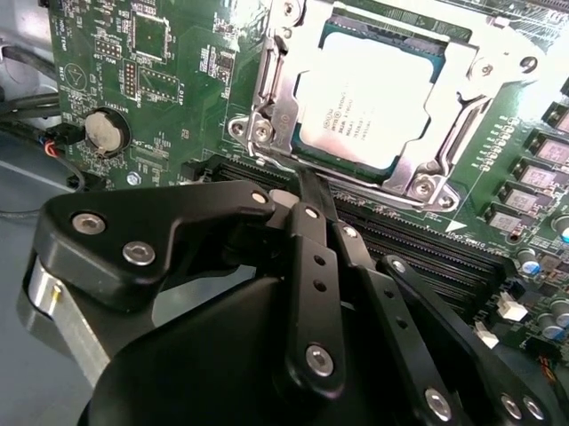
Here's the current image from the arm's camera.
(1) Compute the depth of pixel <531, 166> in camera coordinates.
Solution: approx. 12.5 cm
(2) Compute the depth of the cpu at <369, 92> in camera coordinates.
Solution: approx. 12.6 cm
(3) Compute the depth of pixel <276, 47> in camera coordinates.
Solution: approx. 13.0 cm
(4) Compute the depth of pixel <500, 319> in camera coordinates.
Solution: approx. 14.9 cm
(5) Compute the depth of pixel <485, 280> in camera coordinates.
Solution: approx. 15.4 cm
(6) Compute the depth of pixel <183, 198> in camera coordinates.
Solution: approx. 9.3 cm
